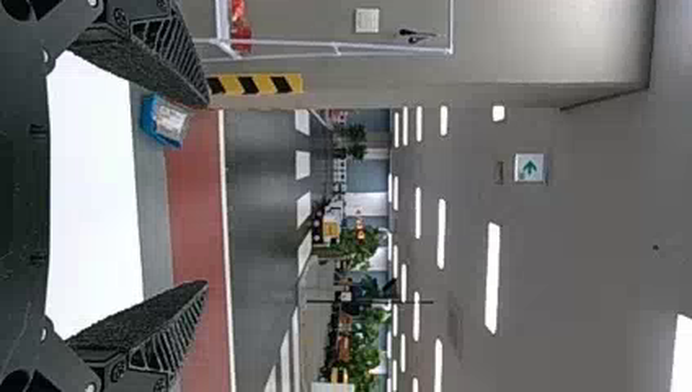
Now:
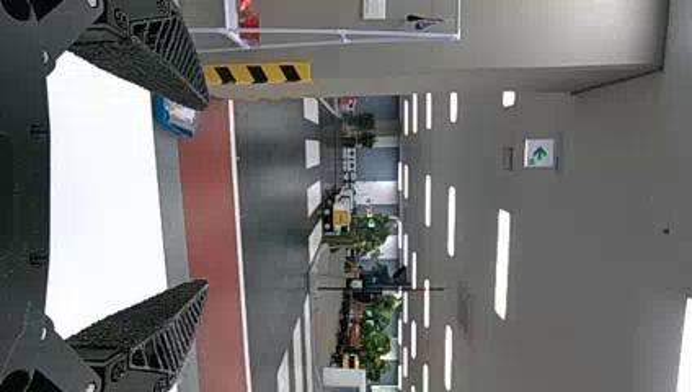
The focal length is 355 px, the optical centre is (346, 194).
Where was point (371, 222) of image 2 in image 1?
[360, 234]
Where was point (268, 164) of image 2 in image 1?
[258, 175]
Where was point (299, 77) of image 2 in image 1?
[291, 88]
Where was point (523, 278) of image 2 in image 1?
[513, 292]
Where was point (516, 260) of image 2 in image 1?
[506, 274]
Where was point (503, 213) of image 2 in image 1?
[493, 226]
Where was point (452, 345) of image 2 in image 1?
[443, 359]
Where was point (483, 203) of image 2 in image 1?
[474, 216]
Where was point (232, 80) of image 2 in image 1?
[222, 91]
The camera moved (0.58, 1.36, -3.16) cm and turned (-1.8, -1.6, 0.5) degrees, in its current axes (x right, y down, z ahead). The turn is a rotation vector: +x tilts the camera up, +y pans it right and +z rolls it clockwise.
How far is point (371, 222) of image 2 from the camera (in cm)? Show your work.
Match in image 1: (360, 234)
Lens distortion: small
Without the rotation = (360, 234) rotated by (1.8, 1.6, -0.5) degrees = (370, 223)
Disparity in x = 370 - 371 = -1 px, too small to triangulate
Depth: about 987.7 cm
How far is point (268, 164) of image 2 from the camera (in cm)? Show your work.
Match in image 1: (258, 175)
Lens distortion: small
Without the rotation = (258, 175) rotated by (1.8, 1.6, -0.5) degrees = (268, 165)
Disparity in y = 165 - 164 = 1 px, too small to triangulate
Depth: about 416.3 cm
